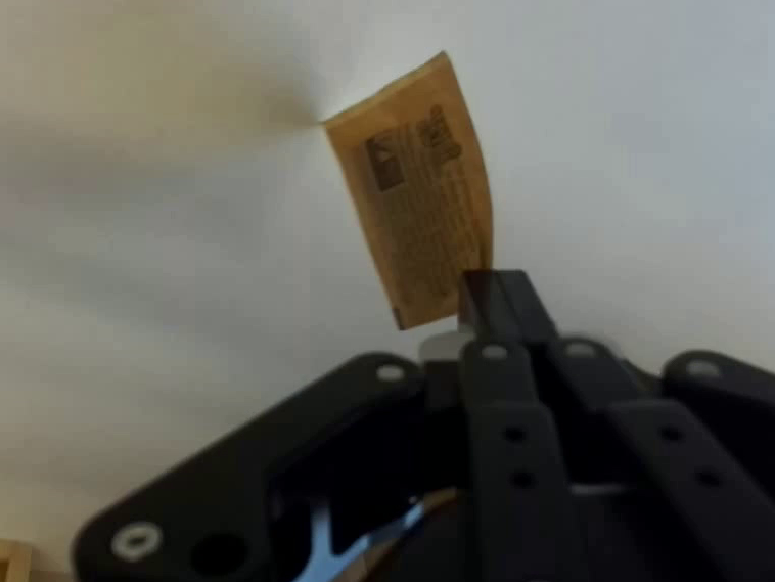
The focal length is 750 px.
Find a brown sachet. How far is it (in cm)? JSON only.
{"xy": [415, 198], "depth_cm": 17.6}
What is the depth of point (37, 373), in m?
0.244
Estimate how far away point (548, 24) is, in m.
0.202
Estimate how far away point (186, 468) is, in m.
0.098
